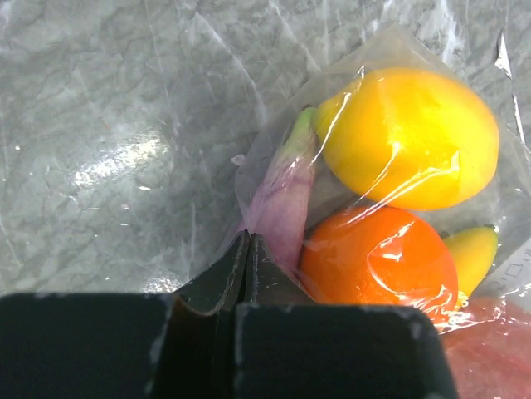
> Please tell me how long the yellow fruit at <410, 139> is. (in centimeters) Roughly is fine. Format: JSON
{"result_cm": 9}
> In the real world, how wide is the yellow fruit at <410, 139> in centimeters? Roughly is fine. Format: JSON
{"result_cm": 6}
> How far away does the yellow fruit at <410, 139> sit from the point where this was shot in centimeters? Roughly is fine. Format: JSON
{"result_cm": 13}
